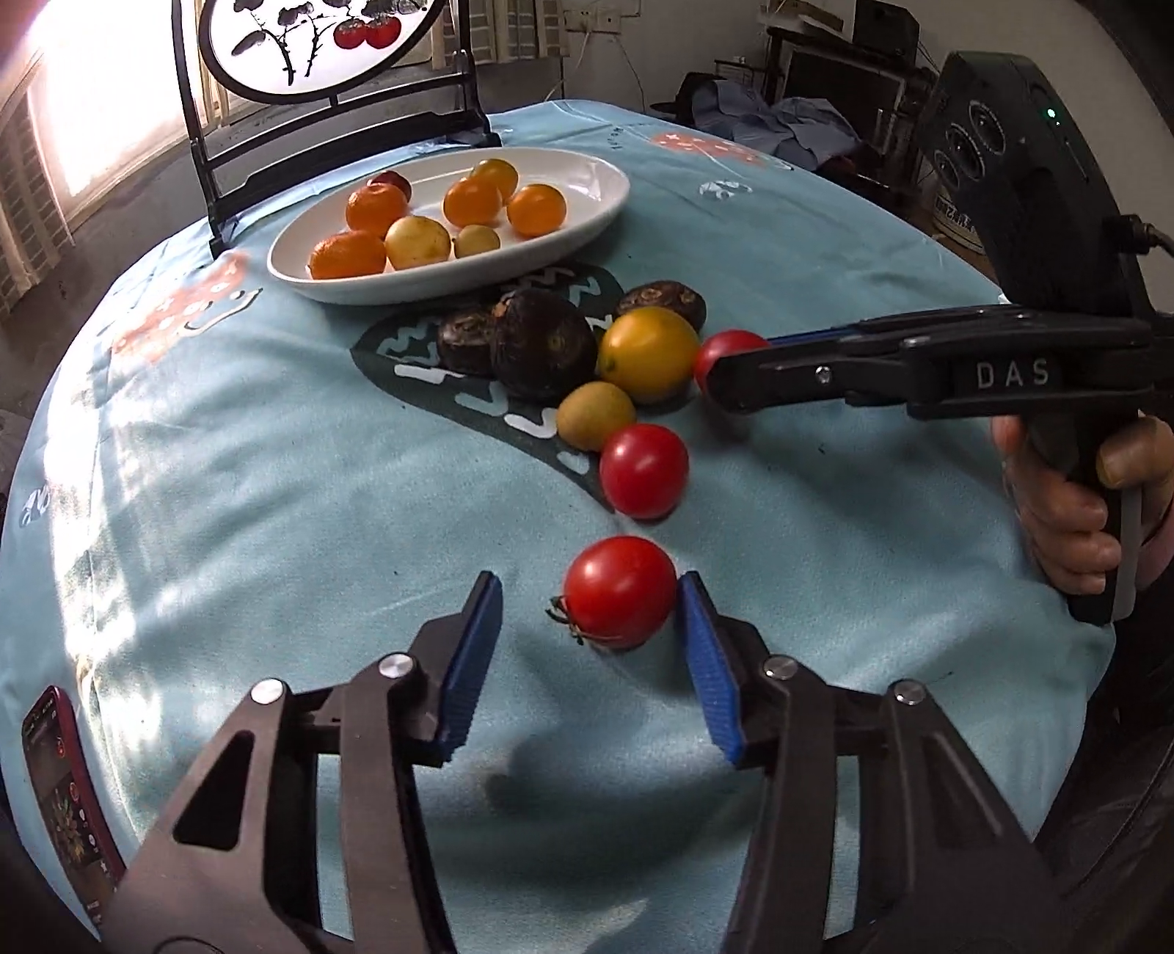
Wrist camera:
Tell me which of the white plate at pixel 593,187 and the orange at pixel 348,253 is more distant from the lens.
The white plate

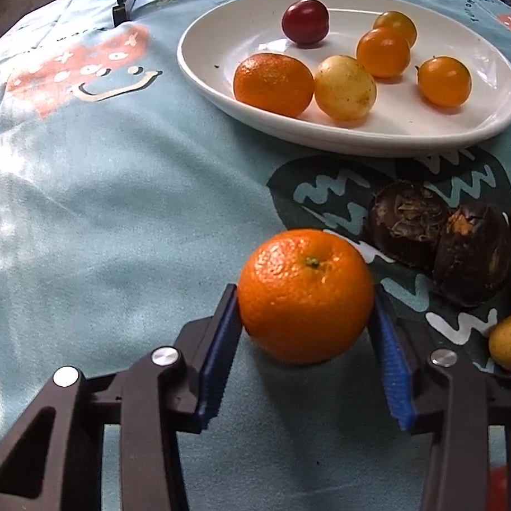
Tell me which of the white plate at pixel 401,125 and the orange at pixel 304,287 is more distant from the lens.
The white plate

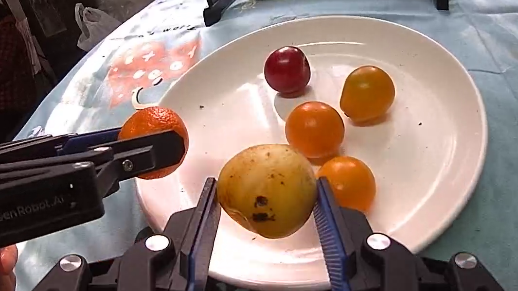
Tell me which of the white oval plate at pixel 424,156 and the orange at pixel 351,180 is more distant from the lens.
The white oval plate

